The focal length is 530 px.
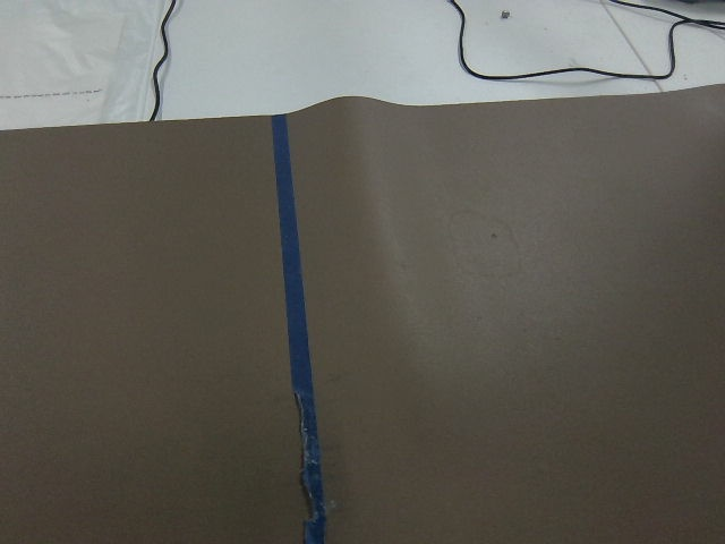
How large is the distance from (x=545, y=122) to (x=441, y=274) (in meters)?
0.155

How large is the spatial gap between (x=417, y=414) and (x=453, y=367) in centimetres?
3.1

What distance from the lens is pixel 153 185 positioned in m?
0.322

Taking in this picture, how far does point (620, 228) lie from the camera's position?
12.74 inches

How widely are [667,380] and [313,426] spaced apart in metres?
0.182

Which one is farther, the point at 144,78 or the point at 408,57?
the point at 408,57

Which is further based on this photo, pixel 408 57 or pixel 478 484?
pixel 408 57

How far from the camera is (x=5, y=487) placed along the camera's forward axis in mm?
226

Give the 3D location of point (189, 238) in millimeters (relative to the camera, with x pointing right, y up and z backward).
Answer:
(-99, 21, -302)

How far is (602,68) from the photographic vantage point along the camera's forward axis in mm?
578

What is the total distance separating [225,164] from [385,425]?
0.626ft

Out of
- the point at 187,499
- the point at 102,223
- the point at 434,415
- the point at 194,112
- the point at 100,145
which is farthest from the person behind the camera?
the point at 194,112

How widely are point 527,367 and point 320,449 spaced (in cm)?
11.2

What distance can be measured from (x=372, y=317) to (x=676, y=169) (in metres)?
0.238

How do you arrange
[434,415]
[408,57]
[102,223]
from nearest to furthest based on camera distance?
[434,415], [102,223], [408,57]

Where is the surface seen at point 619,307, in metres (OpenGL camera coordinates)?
(0.142, -0.018, -0.292)

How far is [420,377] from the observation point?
26.3cm

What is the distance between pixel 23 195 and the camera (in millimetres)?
312

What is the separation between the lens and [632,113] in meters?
0.382

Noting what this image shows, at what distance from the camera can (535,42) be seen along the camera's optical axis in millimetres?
596

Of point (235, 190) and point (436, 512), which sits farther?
point (235, 190)

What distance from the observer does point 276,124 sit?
1.167 ft

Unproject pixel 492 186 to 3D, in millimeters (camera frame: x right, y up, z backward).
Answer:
(82, 57, -336)
